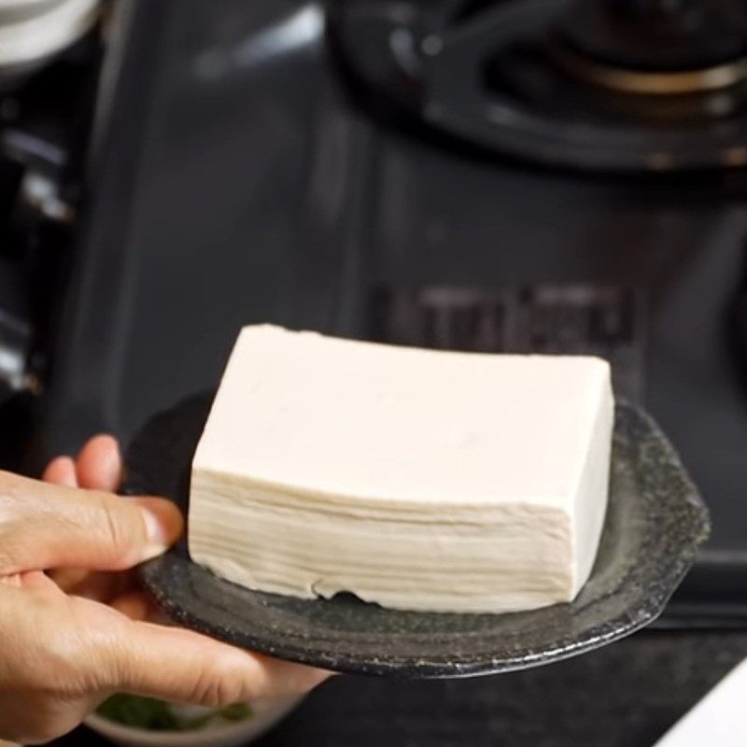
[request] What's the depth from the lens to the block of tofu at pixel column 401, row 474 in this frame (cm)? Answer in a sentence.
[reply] I'd estimate 67.3 centimeters.
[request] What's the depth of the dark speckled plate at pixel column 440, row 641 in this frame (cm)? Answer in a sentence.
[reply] I'd estimate 67.5 centimeters.
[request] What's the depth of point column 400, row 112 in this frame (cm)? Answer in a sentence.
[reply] I'd estimate 97.2 centimeters.
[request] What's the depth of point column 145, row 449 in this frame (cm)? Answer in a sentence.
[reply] I'd estimate 74.1 centimeters.
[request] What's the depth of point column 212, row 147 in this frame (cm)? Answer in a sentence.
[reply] I'd estimate 96.0 centimeters.
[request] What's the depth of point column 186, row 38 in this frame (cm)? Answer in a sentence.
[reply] I'd estimate 99.7 centimeters.
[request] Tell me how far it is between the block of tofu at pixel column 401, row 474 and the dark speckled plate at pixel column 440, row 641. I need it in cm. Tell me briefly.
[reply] 4.6 centimeters
